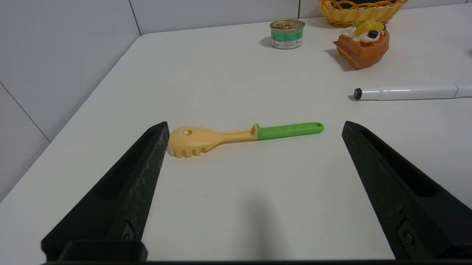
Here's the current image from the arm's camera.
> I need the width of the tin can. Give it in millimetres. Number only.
59
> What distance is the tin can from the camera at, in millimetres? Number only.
455
